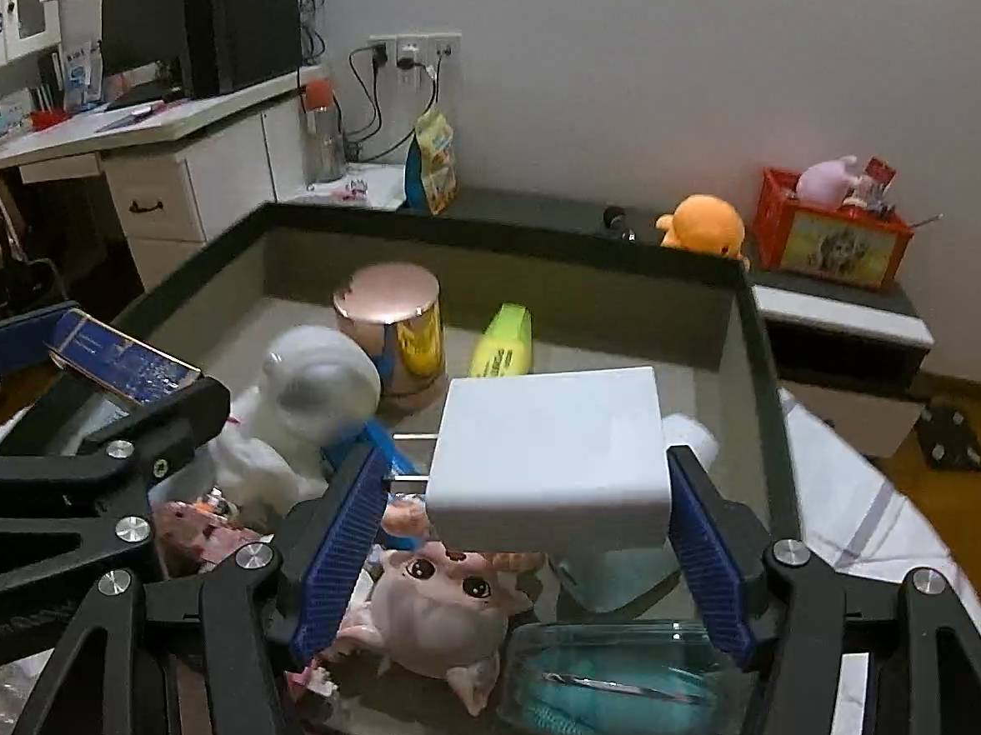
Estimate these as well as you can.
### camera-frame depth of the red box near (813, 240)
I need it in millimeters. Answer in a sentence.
The red box near (813, 240) lies at roughly 902 millimeters from the camera.

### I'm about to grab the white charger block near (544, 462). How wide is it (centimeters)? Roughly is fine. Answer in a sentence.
In reality, the white charger block near (544, 462) is 5 centimeters wide.

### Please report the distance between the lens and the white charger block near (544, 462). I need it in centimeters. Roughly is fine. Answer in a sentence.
The estimated depth of the white charger block near (544, 462) from the camera is 10 centimeters.

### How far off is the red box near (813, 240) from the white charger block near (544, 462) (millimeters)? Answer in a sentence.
Taking depth into account, the white charger block near (544, 462) and the red box near (813, 240) are 1011 millimeters apart.

